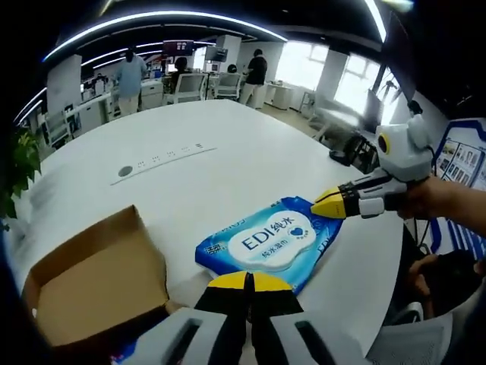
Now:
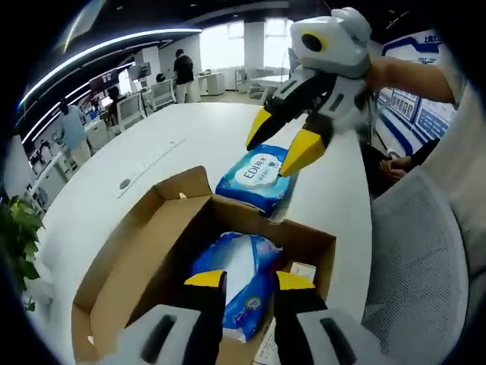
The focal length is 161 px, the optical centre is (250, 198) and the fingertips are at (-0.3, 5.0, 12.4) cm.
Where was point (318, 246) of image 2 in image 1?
out of view
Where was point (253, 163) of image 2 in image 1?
[268, 224]
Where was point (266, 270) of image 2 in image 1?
out of view
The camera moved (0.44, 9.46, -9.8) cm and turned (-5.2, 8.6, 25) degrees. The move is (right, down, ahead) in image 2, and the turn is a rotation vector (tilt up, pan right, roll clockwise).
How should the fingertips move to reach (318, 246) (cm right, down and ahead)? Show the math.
In image 1: out of view, so can't triangulate
Depth by eye: about 16.4 cm
Right of the camera: about 7.7 cm
Down from the camera: about 5.5 cm
From the fingertips = (right, down, depth) - fingertips = (7.7, 5.5, 16.4) - (-0.3, 5.0, 12.4) = (8.0, 0.5, 4.0) cm
Between the fingers? no
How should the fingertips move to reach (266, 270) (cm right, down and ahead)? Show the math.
In image 1: out of view, so can't triangulate
Depth by eye: about 16.3 cm
Right of the camera: about 1.7 cm
Down from the camera: about 7.9 cm
From the fingertips = (right, down, depth) - fingertips = (1.7, 7.9, 16.3) - (-0.3, 5.0, 12.4) = (2.0, 2.9, 3.9) cm
Between the fingers? no
